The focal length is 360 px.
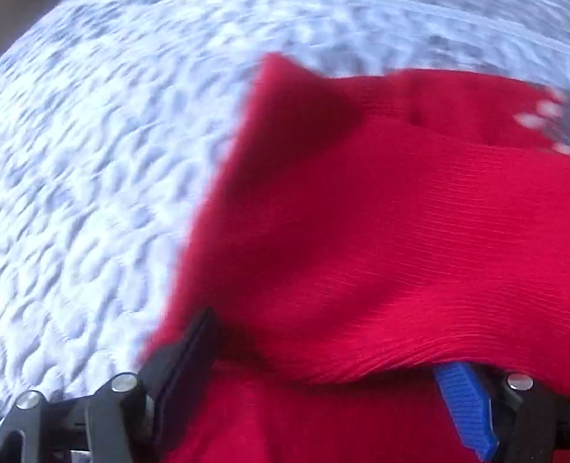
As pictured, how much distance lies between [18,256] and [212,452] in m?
0.164

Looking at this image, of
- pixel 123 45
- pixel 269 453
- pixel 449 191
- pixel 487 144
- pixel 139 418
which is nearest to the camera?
pixel 139 418

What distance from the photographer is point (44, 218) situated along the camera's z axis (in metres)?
0.185

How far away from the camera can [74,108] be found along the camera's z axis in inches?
9.21

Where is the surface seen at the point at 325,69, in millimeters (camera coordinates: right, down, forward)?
(22, -96, 198)

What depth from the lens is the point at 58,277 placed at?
16.2 cm

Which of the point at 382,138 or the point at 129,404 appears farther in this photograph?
the point at 382,138

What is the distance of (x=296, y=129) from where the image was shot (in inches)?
5.89

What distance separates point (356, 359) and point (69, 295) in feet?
0.460

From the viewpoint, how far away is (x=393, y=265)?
0.397 ft

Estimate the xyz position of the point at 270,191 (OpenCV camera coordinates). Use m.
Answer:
(-0.006, -0.016, 0.140)

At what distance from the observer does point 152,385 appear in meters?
0.075

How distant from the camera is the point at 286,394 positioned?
111mm

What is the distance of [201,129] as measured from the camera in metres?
0.191

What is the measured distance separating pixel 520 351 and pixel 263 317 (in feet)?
0.276

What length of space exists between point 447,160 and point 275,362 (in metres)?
0.104

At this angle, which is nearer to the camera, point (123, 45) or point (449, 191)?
point (449, 191)

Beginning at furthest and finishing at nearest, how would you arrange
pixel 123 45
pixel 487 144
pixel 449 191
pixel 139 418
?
pixel 123 45 > pixel 487 144 > pixel 449 191 > pixel 139 418

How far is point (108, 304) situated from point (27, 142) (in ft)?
0.607

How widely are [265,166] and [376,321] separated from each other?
74 mm

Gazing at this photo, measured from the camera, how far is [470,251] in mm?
115

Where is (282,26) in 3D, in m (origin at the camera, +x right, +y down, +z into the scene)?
(-0.005, -0.147, 0.228)

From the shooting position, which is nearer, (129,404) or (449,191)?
(129,404)
